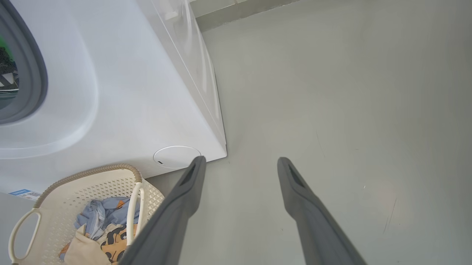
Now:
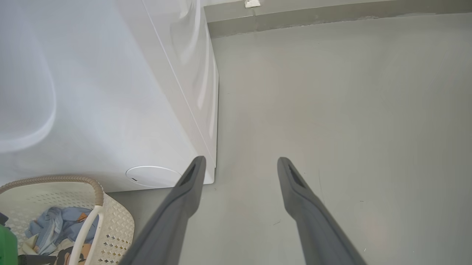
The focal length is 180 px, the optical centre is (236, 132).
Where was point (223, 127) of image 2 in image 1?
[226, 110]
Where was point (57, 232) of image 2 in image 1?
[102, 219]
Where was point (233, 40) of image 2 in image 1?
[220, 30]
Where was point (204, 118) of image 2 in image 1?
[210, 101]
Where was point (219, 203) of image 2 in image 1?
[235, 171]
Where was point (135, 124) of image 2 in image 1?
[160, 108]
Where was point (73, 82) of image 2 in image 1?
[113, 79]
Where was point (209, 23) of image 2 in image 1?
[197, 18]
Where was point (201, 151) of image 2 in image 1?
[212, 127]
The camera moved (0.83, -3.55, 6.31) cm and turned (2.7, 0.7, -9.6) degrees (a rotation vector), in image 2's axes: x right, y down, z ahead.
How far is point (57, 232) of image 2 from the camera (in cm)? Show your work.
In image 1: (102, 219)
Lens distortion: too large to triangulate
Depth ≈ 36.1 cm
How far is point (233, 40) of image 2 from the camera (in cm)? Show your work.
In image 1: (220, 30)
Lens distortion: small
With the camera's turn undone = (220, 30) rotated by (-2.7, -0.7, 9.6) degrees = (234, 39)
Disparity in x = 234 - 233 = 1 px, too small to triangulate
Depth ≈ 79.6 cm
